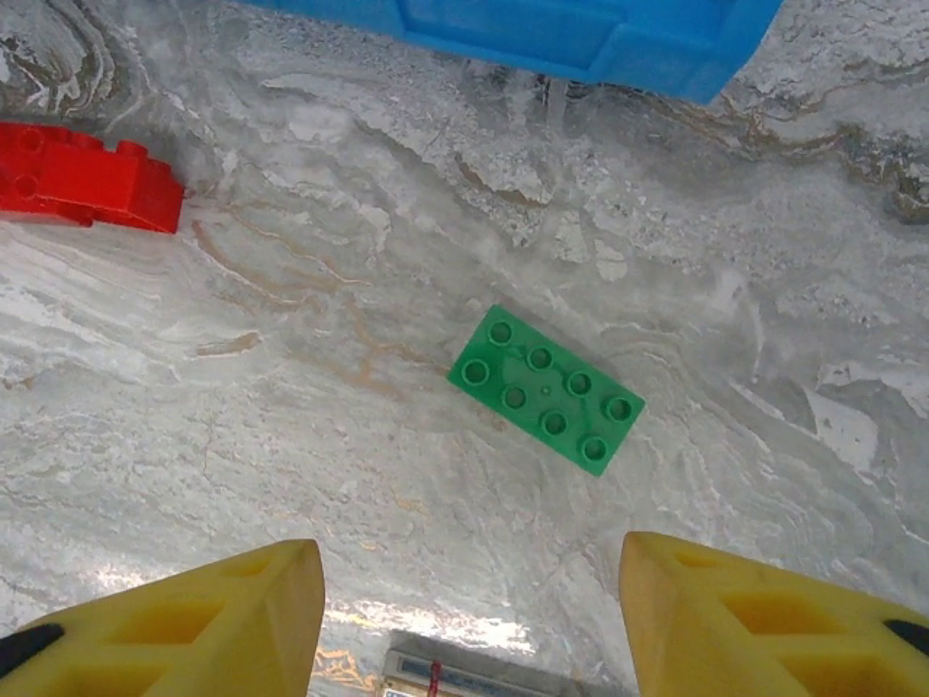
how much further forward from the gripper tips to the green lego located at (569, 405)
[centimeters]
10.0 centimeters

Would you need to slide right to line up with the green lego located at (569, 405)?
Yes

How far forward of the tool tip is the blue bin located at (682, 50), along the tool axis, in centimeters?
12.3 centimeters

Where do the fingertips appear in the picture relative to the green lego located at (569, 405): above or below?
Below

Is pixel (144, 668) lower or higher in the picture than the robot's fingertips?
Lower

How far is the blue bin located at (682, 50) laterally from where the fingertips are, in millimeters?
Right: 65 millimeters

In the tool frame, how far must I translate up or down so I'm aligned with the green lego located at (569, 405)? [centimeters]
Down: 3.0 centimeters

